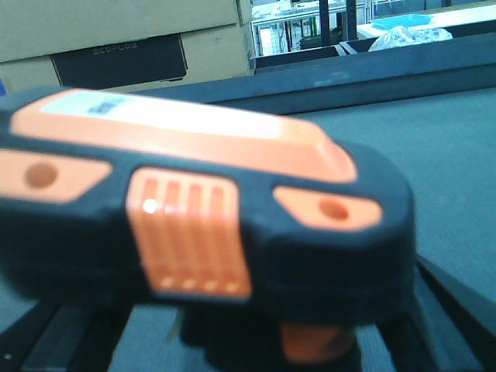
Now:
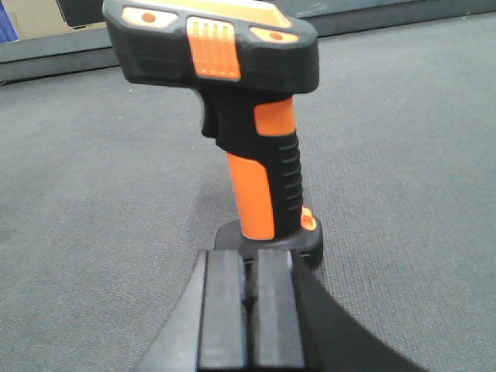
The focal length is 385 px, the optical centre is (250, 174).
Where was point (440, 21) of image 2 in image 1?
[480, 91]
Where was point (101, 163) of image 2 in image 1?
hidden
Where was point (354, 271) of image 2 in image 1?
out of view
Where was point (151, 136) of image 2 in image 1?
hidden
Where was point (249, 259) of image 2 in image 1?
out of view
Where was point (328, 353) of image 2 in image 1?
on the gripper
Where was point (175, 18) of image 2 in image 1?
[105, 173]
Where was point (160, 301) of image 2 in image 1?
out of view
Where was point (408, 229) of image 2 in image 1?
out of view
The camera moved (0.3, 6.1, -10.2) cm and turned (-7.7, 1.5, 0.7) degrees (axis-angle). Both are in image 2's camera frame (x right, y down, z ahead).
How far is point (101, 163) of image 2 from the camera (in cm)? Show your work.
Match in image 1: hidden, so can't triangulate
Depth by eye ≈ 45.1 cm
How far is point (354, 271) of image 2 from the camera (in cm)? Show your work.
Match in image 1: out of view, so can't triangulate
Depth by eye ≈ 25.7 cm
